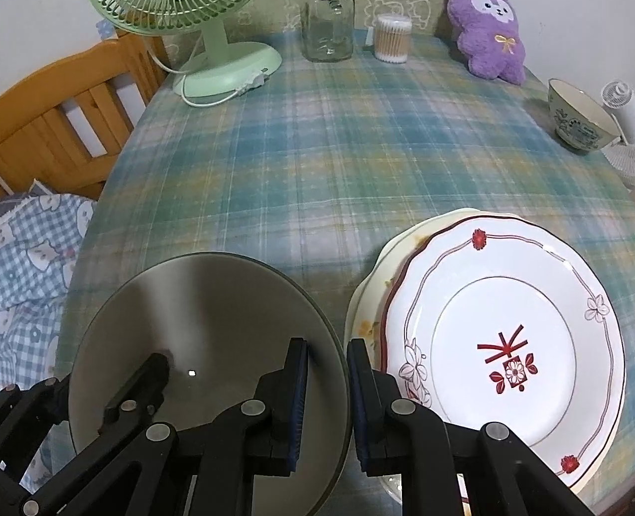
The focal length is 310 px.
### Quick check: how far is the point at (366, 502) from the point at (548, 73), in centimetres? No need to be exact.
Roughly 86 cm.

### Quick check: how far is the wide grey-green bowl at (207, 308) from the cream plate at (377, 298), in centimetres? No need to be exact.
Roughly 9 cm.

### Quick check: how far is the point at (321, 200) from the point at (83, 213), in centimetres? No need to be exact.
Roughly 65 cm.

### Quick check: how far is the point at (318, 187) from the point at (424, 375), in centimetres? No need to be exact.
Roughly 18 cm.

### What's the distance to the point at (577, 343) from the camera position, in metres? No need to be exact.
Roughly 0.15 m.

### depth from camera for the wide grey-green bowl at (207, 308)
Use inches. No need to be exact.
Roughly 5 in.

